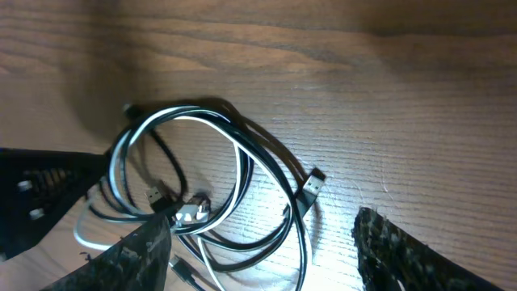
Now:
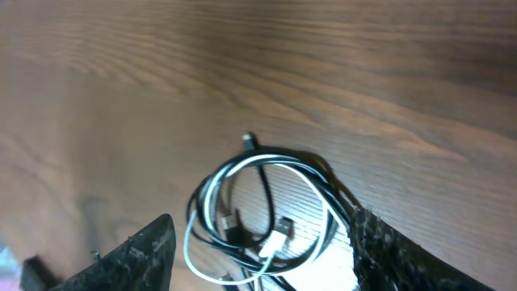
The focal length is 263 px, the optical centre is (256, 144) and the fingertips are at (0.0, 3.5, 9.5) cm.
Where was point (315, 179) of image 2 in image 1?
[219, 122]
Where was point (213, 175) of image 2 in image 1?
[113, 149]
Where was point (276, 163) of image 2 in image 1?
[177, 116]
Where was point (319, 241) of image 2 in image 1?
[236, 187]
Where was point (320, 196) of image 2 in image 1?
[229, 137]
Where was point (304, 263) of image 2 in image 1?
[225, 212]
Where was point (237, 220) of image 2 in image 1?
[162, 188]
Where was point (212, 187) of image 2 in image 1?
[114, 162]
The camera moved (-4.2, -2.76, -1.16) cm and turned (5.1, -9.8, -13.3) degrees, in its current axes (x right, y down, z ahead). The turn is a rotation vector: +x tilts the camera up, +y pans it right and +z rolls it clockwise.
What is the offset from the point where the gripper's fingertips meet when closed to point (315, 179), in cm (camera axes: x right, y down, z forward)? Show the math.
Match in image 1: (219, 122)
Lens distortion: small
With the camera's turn undone = (219, 122) rotated by (-5.1, 9.8, 13.3) degrees = (267, 143)
Disparity in x = 267 - 315 = -48 px
Pixels from centre = 267 - 256 = 11 px
Depth = (focal length · move right - pixels from centre · move ahead) / disparity = (263 · (-4.2) - 11 · (-1.16)) / (-48) = (-1104.6 - (-12.76)) / (-48) = -1091.84 / (-48) = 22.7 cm
Right of the camera = (x - centre x) · depth / focal length = (315 - 256) · 22.7 / 263 = 5.1 cm
Down from the camera = (y - centre y) · depth / focal length = (179 - 144) · 22.7 / 263 = 3.0 cm
Offset = (right, down, depth) - fingertips = (5.1, 3.0, 22.7) - (0.0, 3.5, 9.5) = (5.1, -0.5, 13.2) cm
Between the fingers? no
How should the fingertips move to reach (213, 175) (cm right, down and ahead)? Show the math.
Match in image 1: (113, 149)
Lens distortion: small
With the camera's turn undone = (113, 149) rotated by (-5.1, 9.8, 13.3) degrees = (166, 145)
Disparity in x = 166 - 213 = -47 px
Pixels from centre = 166 - 256 = -90 px
Depth = (focal length · move right - pixels from centre · move ahead) / disparity = (263 · (-4.2) - (-90) · (-1.16)) / (-47) = (-1104.6 - 104.4) / (-47) = -1209 / (-47) = 25.7 cm
Right of the camera = (x - centre x) · depth / focal length = (213 - 256) · 25.7 / 263 = -4.2 cm
Down from the camera = (y - centre y) · depth / focal length = (175 - 144) · 25.7 / 263 = 3.0 cm
Offset = (right, down, depth) - fingertips = (-4.2, 3.0, 25.7) - (0.0, 3.5, 9.5) = (-4.2, -0.5, 16.2) cm
Between the fingers? no
